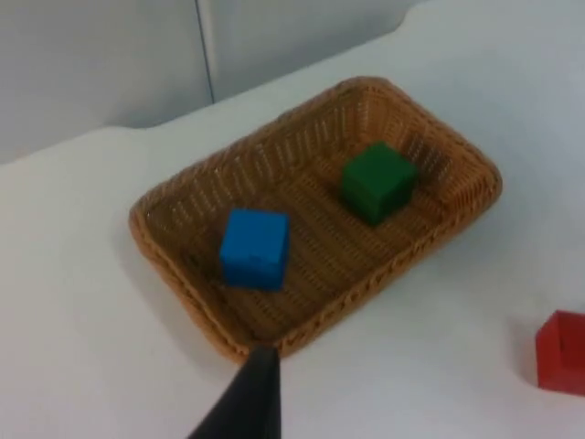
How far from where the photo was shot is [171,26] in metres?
0.575

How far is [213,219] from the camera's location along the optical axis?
533mm

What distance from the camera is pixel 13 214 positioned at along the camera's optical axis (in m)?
0.553

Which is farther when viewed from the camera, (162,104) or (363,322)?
(162,104)

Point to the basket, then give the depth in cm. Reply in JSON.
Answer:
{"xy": [184, 284], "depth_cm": 43.9}

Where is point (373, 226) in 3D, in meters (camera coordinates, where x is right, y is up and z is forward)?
(0.073, 0.003, 0.530)

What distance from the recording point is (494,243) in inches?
21.14

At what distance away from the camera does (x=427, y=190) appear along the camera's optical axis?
55.7cm

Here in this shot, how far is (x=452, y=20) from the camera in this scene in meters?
0.734

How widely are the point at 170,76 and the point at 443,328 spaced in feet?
1.282

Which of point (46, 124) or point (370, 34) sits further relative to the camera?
point (370, 34)

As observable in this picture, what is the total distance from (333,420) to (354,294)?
0.330 feet

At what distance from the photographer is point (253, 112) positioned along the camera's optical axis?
0.637 m

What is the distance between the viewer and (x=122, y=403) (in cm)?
44.8

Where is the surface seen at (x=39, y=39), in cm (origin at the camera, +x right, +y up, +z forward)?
(-23.2, 17.2, 51.3)

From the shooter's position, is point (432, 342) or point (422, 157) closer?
point (432, 342)

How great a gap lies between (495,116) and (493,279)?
214 millimetres

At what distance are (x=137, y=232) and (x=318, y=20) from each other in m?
0.367
